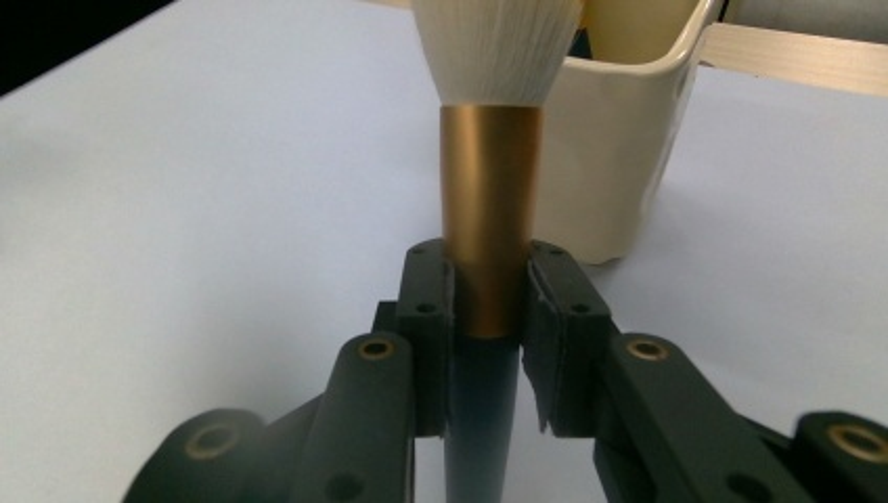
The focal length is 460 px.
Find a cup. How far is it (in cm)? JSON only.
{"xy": [618, 99], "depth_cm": 14.6}
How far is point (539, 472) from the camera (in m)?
0.173
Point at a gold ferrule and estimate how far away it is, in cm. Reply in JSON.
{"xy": [489, 133], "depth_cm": 7.9}
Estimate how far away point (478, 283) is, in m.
0.090
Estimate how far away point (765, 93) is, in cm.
28.7
